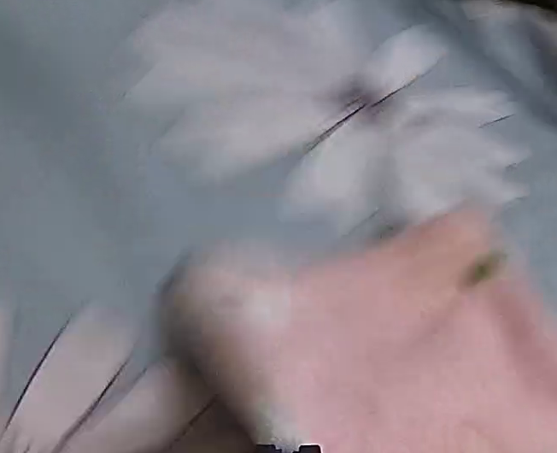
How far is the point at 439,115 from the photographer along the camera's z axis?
33.7 cm

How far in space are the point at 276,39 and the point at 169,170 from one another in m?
0.125

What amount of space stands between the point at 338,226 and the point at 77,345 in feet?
0.433

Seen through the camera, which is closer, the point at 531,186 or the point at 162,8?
the point at 162,8

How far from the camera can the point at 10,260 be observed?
16.5 centimetres

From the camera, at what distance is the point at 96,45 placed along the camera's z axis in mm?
230

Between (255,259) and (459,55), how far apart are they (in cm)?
27.6

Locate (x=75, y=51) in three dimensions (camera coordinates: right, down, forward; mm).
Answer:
(-92, -84, 223)

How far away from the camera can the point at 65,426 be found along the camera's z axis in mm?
146

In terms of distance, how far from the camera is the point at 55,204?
0.601 feet

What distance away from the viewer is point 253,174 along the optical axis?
237 mm

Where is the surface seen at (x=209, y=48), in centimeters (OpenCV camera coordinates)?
(-3.5, -9.5, 26.6)

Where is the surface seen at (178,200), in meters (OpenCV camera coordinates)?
(-0.040, -0.011, 0.211)

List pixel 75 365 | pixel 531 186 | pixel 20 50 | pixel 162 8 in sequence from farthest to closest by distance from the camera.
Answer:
pixel 531 186, pixel 162 8, pixel 20 50, pixel 75 365

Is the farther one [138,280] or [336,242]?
[336,242]

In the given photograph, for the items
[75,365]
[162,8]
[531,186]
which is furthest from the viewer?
[531,186]

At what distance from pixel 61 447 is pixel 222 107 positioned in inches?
6.63

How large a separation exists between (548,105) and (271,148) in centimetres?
28.1

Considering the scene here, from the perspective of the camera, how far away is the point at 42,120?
0.197 meters

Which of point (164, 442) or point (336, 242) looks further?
point (336, 242)

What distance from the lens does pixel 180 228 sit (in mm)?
205

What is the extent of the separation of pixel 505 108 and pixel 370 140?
0.548 feet

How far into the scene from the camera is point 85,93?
0.703ft
